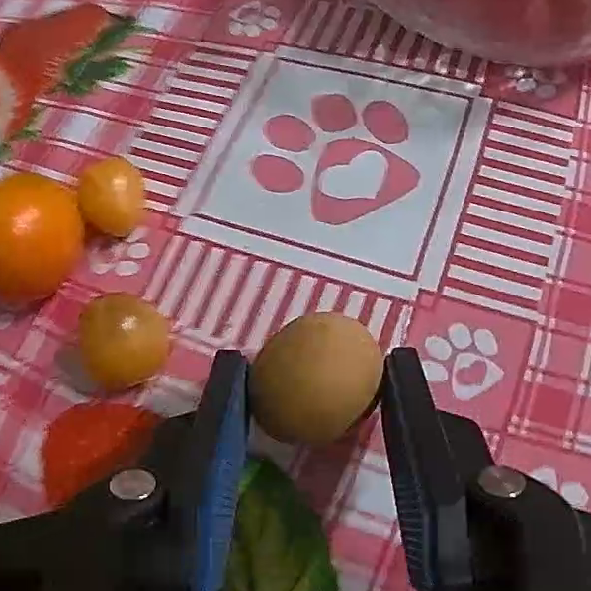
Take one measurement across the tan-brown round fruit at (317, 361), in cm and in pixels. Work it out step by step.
Actual size ≈ 2.7 cm
Opposite edges: (309, 446), (322, 311)
Size in pixels = √((322 - 309)² + (446 - 311)²) = 136 px
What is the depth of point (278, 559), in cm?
12.0
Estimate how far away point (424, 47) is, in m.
0.19
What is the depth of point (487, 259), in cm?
14.8
